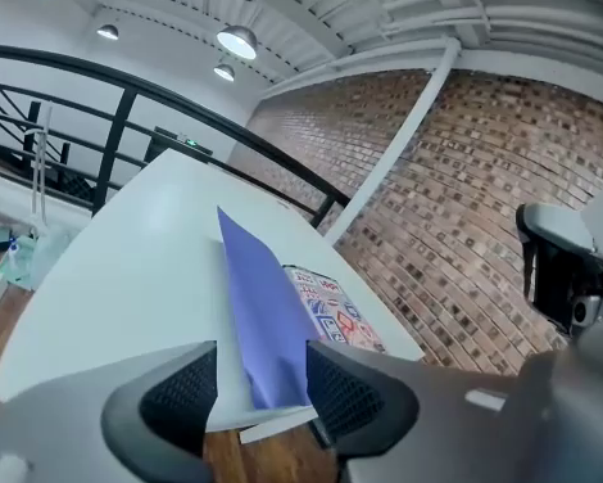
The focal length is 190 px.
Point (220, 425) — depth?
a: 0.052 m
b: 0.095 m
Answer: b: 0.095 m
does the camera sit more than 1 m from point (294, 251)
a: No
b: Yes
Answer: a: No
How far does the camera sit from point (327, 249)?
a: 0.408 m
b: 0.267 m
c: 0.957 m
d: 0.625 m
Answer: d: 0.625 m
Taking depth into account, what's the distance between point (254, 90) and point (96, 356)?
a: 6.763 m
b: 3.367 m
Answer: a: 6.763 m
Roughly how far is point (270, 149) from point (199, 243) in the actual scene?
a: 0.475 m
b: 0.330 m
c: 0.682 m
d: 0.981 m
Answer: d: 0.981 m
How far away from the viewer does point (199, 243) sit?
a: 0.238 m
b: 0.385 m
c: 0.626 m
Answer: a: 0.238 m
Any idea how far point (294, 251) is from point (220, 425)?
a: 0.369 m
b: 0.221 m
c: 0.618 m
Answer: a: 0.369 m
Checking: how far is point (270, 149) from my camera right now?
a: 0.536 m
b: 1.059 m
Answer: b: 1.059 m
